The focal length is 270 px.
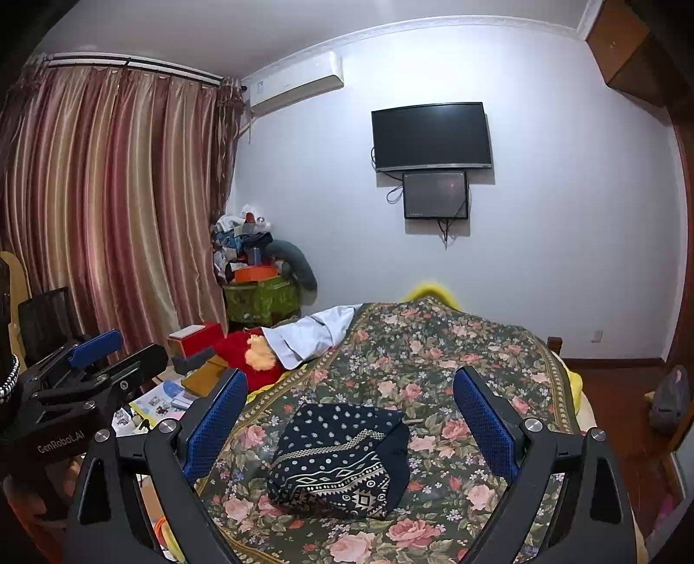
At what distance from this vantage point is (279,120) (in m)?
1.863

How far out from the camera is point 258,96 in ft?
5.705

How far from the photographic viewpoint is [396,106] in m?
1.439

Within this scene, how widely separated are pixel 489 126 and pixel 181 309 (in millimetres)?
2447

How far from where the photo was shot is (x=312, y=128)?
5.742 feet

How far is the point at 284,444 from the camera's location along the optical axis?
1.217 ft

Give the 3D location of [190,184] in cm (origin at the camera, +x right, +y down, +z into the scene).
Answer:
(-121.9, -83.4, 167.5)

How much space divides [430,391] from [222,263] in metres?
1.805

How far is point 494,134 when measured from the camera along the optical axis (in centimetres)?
121.8

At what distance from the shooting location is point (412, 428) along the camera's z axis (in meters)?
0.455

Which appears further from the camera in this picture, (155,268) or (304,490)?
(155,268)

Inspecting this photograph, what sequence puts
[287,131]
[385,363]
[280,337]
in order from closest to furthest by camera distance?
[385,363] → [280,337] → [287,131]

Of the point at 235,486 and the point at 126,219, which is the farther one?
the point at 126,219

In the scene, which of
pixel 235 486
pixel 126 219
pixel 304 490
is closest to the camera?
pixel 304 490

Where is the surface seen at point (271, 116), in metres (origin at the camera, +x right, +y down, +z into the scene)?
(-0.675, -1.531, 1.890)

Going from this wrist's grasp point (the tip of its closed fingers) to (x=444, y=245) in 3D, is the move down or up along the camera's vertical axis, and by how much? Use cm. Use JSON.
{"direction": "up", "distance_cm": 32.4}

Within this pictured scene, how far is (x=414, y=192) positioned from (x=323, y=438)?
1438 millimetres

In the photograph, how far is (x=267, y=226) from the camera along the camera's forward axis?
6.167 ft

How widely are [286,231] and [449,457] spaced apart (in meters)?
1.956

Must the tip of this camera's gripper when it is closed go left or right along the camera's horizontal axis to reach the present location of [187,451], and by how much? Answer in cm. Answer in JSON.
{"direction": "left", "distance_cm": 5.0}

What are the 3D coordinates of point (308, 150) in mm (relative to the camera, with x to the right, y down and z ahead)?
(-305, -1079, 1805)

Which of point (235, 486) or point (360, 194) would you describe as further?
point (360, 194)

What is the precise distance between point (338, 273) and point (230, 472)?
5.333ft

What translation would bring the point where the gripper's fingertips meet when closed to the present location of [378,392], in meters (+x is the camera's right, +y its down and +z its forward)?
(0.067, 0.196, 0.461)

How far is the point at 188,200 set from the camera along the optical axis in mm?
1694

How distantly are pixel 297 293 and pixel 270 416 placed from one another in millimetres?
1602

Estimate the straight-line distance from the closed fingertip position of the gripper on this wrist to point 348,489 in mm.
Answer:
281
